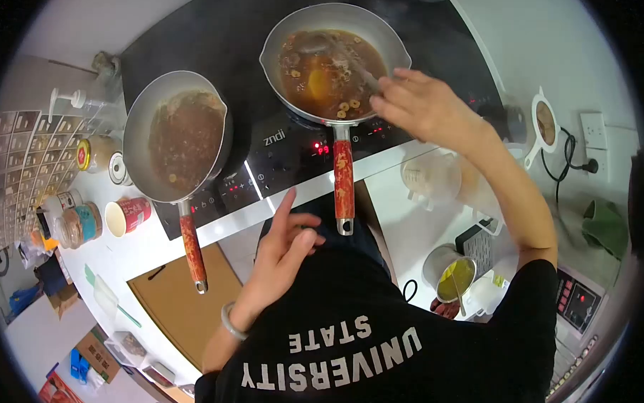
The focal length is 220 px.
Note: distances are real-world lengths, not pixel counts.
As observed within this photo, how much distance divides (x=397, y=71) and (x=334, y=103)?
0.15 metres

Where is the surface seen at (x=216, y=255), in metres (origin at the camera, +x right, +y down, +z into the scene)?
(-0.629, 0.320, 1.169)

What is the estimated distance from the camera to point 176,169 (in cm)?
34.4

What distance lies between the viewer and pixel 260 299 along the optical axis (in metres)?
0.24

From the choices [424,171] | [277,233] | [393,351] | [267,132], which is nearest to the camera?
[393,351]

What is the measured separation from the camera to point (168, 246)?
0.55 metres

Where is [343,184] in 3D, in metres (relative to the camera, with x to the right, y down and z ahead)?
(0.029, -0.023, 0.293)

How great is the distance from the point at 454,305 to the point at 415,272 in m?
0.24

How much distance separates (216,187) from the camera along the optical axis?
0.38 metres

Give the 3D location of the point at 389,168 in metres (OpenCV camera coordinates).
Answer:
(0.159, -0.078, 0.491)

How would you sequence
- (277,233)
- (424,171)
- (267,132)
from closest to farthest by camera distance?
(277,233)
(267,132)
(424,171)

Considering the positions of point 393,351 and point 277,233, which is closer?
point 393,351

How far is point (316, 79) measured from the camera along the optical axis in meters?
0.34

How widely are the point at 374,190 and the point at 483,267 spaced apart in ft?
1.51

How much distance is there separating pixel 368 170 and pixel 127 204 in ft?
1.88

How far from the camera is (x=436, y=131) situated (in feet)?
0.64

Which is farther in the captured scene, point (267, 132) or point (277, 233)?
point (267, 132)

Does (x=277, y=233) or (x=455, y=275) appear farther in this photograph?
(x=455, y=275)

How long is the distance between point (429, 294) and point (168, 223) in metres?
0.74

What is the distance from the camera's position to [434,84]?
0.618 ft

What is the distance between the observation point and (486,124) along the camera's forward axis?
18.1cm

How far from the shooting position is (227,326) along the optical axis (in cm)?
25.1

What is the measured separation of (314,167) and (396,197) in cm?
22.9
